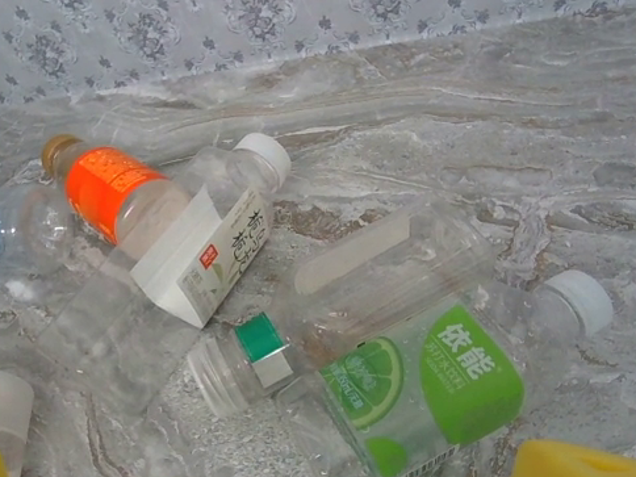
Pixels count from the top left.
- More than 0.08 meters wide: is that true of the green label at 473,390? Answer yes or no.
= No.
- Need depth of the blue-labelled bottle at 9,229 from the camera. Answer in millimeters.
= 347
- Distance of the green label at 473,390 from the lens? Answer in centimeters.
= 21.4
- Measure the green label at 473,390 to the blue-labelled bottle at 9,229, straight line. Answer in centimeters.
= 30.1
